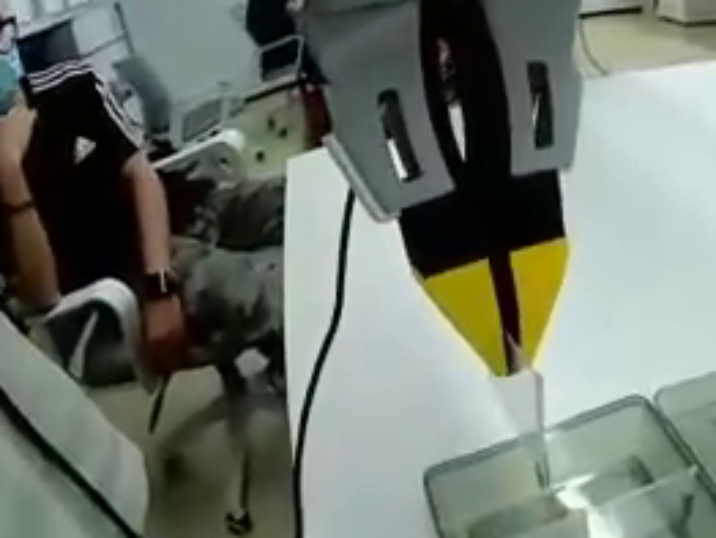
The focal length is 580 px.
(1) How far away from the viewer does the surface at 588,252 sit?
Solution: 435 mm
(2) Work out how far the surface at 482,75 is from the camera's viewpoint.
Solution: 166 mm
(3) Is the surface at 463,118 farther from the camera than the surface at 586,233? (yes/no)
Solution: No
(4) How far do you reckon the surface at 588,252 is from the surface at 386,233?
Solution: 197 mm
